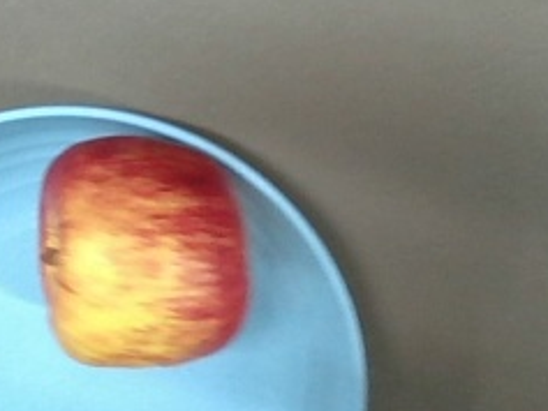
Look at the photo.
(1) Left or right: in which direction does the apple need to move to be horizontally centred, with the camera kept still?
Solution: Right
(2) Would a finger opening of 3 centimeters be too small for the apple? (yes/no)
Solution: Yes
